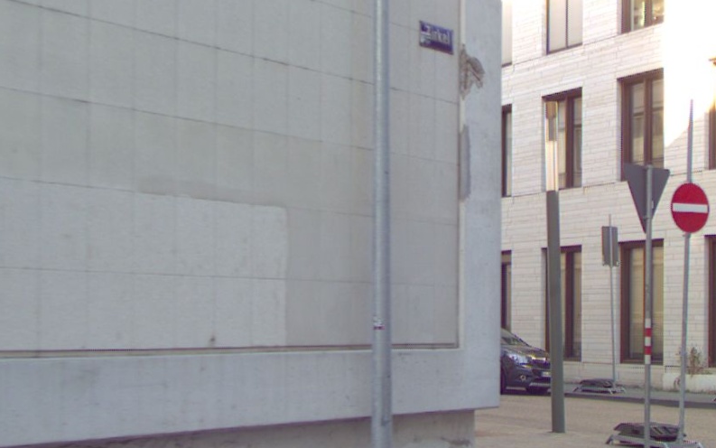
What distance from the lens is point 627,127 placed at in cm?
2349

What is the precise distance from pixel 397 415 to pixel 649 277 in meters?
16.9

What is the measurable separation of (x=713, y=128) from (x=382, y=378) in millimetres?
17370

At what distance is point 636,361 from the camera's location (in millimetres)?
22335

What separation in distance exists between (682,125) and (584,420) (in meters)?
10.4

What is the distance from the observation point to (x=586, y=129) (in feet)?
79.0

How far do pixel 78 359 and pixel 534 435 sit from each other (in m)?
7.51

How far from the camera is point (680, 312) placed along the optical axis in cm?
2162

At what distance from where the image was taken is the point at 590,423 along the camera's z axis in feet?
44.9

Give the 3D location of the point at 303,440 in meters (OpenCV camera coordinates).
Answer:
(-0.41, 1.57, 6.64)

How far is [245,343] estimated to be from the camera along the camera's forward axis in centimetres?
626

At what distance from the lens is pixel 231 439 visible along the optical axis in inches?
245

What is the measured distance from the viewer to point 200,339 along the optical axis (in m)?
6.02

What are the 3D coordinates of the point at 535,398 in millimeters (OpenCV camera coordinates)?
(3573, 3390, 17853)

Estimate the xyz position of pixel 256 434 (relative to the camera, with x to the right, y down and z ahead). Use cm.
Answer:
(-74, 147, 637)

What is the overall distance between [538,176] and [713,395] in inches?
332

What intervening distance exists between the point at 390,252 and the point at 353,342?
73 centimetres

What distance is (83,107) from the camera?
5.63 metres
